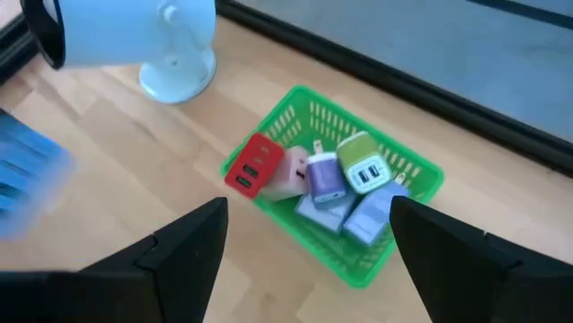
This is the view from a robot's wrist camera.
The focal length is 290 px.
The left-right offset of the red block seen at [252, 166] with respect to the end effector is 4 cm left.
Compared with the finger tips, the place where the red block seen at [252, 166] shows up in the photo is higher.
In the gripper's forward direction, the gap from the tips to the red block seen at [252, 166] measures 11 cm.
